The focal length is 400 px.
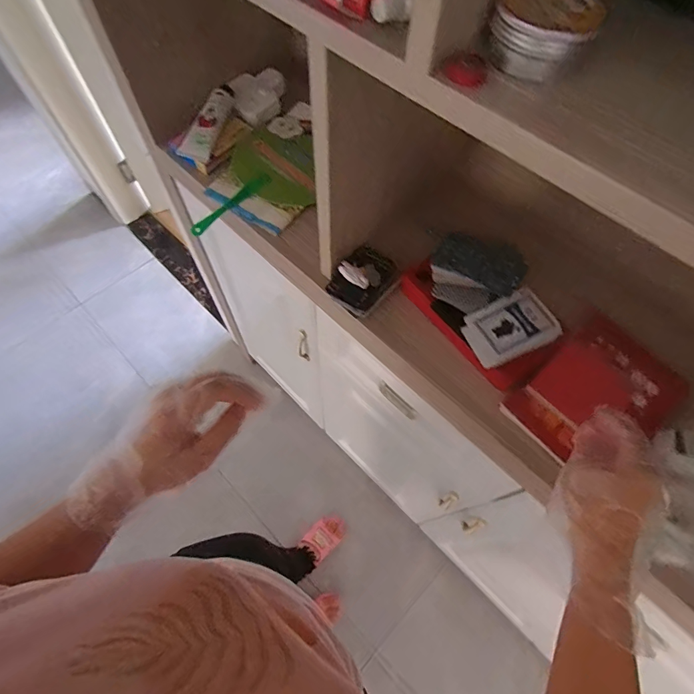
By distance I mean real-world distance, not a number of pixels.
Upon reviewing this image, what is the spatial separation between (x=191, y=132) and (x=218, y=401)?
1.770 feet

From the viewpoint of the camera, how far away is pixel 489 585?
0.942m

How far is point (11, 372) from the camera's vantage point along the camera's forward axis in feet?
4.872

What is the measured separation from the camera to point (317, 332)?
1.237 metres

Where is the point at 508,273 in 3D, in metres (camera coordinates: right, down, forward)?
(0.198, -0.090, 0.494)

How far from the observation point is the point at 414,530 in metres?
1.288

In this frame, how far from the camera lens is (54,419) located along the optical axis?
1.538m

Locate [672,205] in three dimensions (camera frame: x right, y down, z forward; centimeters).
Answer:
(25.2, -10.9, 31.2)

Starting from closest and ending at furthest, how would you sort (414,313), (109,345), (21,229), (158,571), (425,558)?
1. (158,571)
2. (414,313)
3. (425,558)
4. (109,345)
5. (21,229)

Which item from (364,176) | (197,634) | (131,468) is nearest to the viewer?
(197,634)

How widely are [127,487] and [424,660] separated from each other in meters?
1.120

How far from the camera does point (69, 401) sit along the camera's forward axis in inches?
61.37

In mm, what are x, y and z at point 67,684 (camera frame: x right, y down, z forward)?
(-123, 149, 179)

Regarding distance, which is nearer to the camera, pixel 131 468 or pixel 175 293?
pixel 131 468

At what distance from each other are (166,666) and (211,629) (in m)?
0.027

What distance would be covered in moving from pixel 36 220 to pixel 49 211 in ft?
0.356

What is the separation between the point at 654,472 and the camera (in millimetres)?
312

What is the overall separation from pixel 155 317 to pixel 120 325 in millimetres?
133

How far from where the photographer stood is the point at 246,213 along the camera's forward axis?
24.10 inches

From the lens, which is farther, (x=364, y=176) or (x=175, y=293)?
(x=175, y=293)

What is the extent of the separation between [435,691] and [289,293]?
3.654ft

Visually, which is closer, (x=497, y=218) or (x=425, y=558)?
(x=497, y=218)

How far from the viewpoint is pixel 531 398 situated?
0.486 metres
